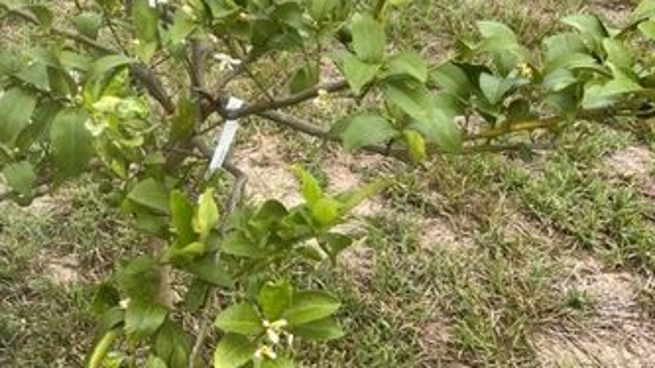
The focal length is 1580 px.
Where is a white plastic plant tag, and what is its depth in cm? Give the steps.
Location: (225, 136)
Edges: (207, 176), (238, 99)
Size in pixels = √((238 − 207)² + (176 − 99)²) = 83 px
Actual size ≈ 9.5 cm
Distance = focal length × actual size / size in pixels = 1580 × 9.5 / 83 = 180.8 cm
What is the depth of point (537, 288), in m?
2.213
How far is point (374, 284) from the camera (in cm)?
221.3
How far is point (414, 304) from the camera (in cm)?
218.3
